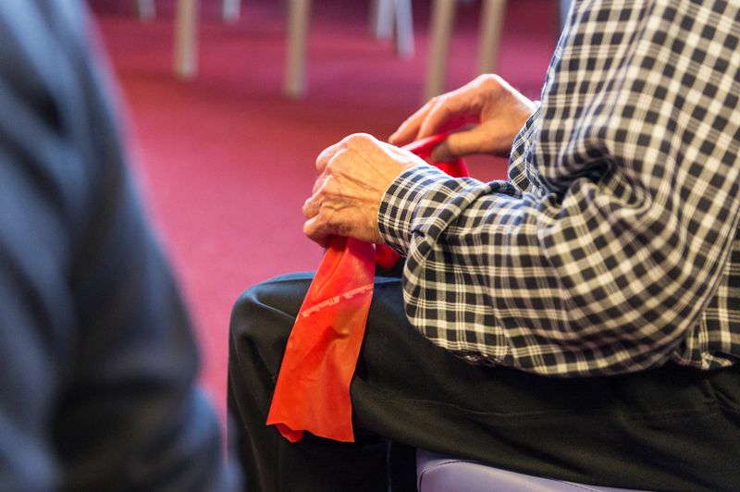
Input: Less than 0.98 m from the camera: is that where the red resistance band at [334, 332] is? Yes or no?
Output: No
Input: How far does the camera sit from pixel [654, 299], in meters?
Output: I'd say 1.156 m.
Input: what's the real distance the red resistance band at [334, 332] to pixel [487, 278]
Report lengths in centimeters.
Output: They're about 18.9 cm apart.
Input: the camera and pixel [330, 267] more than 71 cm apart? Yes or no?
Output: Yes
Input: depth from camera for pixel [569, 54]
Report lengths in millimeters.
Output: That's 1194 mm.
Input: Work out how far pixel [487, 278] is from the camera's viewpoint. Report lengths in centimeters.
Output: 123.8 cm.
